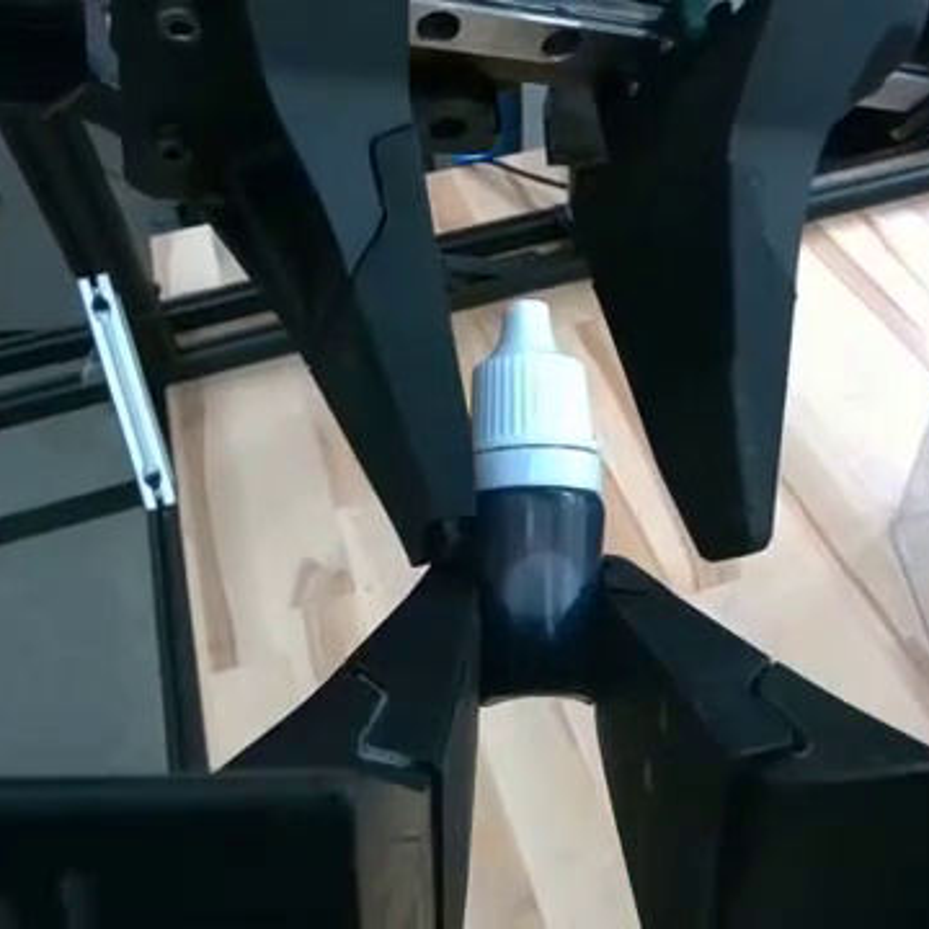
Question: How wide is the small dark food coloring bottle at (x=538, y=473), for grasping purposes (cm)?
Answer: approx. 1.4 cm

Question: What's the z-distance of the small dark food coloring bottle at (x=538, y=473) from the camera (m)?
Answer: approx. 0.096 m

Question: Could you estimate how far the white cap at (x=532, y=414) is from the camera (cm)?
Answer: approx. 9.9 cm

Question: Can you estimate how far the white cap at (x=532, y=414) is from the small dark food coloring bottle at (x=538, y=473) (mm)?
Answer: approx. 7 mm

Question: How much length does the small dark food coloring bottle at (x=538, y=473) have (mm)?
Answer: approx. 48 mm

